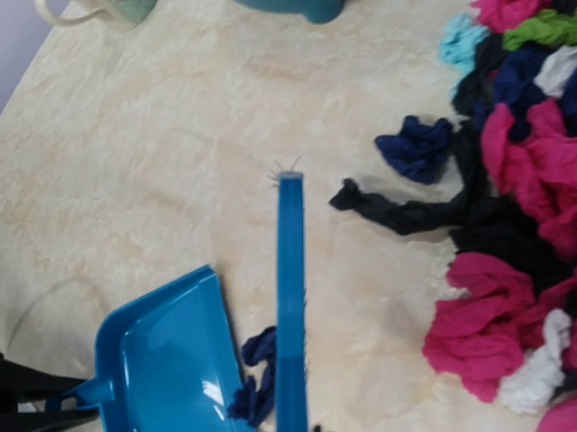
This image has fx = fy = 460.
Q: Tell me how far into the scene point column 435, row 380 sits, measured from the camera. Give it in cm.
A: 24.4cm
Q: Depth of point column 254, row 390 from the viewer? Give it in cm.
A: 28.1cm
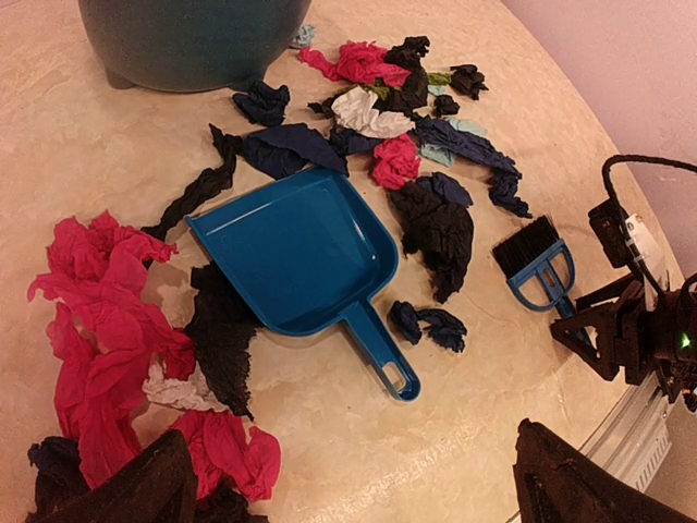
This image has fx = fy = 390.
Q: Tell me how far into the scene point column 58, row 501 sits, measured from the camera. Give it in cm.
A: 15.0cm
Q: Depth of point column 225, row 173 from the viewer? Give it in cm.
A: 26.6cm
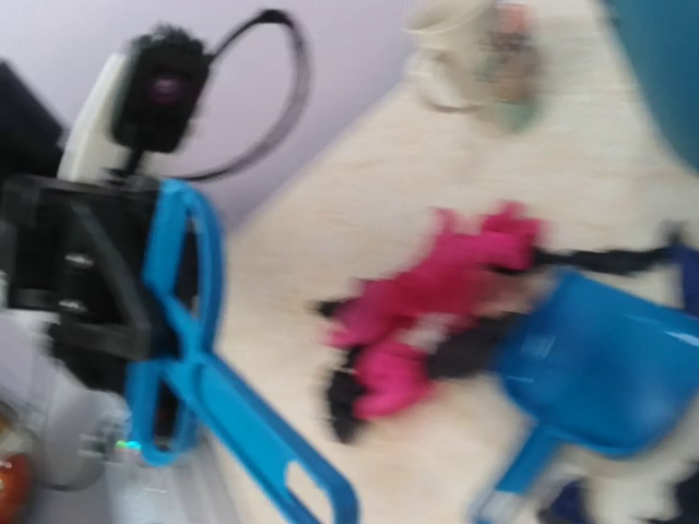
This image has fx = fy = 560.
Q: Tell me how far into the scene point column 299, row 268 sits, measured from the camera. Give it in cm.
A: 60.0cm
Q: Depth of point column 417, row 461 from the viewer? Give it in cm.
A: 36.7cm
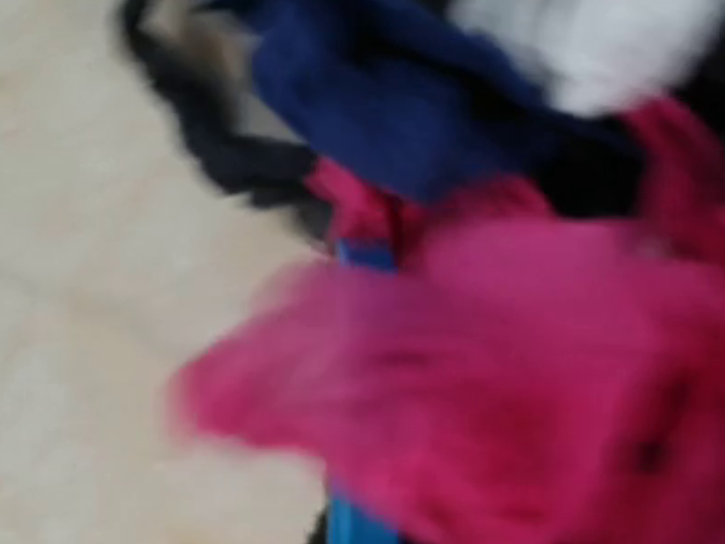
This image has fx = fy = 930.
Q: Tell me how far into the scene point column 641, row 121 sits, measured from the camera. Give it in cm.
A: 14.4cm
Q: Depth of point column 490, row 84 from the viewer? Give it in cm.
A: 15.5cm
